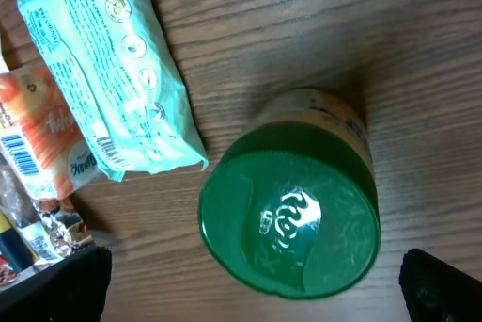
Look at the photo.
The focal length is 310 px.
Swinging the camera right or left would put the snack packet at (18, 99) closer to the centre of view. Which is it? Answer: left
A bar sliding in from the right side of the image would reach which one last, the teal packet at (91, 20) or the snack packet at (18, 99)? Answer: the snack packet
Mirror this picture across its horizontal midline: is the teal packet at (91, 20) now right or left of centre? Answer: left
Once the picture is rotated 180 degrees, which would have the larger top-origin y pixel value, the snack packet at (18, 99) or the teal packet at (91, 20)? Answer: the teal packet
Which is safer from a crop that removes the top part of the photo, the snack packet at (18, 99) or the teal packet at (91, 20)? Answer: the snack packet
